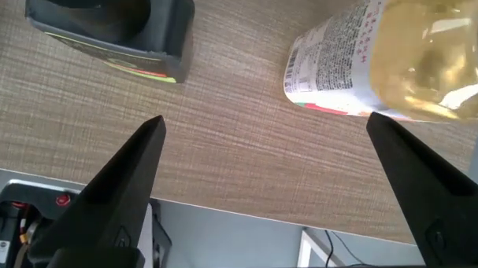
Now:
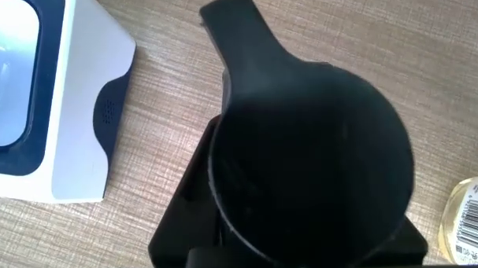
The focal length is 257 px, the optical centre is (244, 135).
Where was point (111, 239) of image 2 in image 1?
[3, 99]
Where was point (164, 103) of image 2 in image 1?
out of view
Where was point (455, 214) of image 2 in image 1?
[287, 61]
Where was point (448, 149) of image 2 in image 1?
[288, 15]
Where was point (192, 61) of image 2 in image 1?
out of view
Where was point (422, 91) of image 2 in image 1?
out of view
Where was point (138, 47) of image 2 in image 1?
out of view
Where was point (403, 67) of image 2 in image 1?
out of view
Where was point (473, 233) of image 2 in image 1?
[291, 67]
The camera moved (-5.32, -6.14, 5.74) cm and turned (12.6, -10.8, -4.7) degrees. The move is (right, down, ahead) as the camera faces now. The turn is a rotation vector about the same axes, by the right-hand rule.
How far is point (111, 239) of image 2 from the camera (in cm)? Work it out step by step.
Match in image 1: (3, 99)
Lens distortion: small
Without the rotation = (3, 99) rotated by (-12.6, 10.8, 4.7) degrees = (84, 142)
Disparity in y = 142 - 239 = -97 px
Pixels from centre = 142 - 135 = 7 px
Depth = (focal length × move down - pixels from centre × move ahead) / disparity = (257 × (-6.14) - 7 × 5.74) / (-97) = (-1577.98 - 40.18) / (-97) = -1618.16 / (-97) = 16.7 cm
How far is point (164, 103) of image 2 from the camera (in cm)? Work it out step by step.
Match in image 1: out of view, so can't triangulate
Depth ≈ 17.6 cm
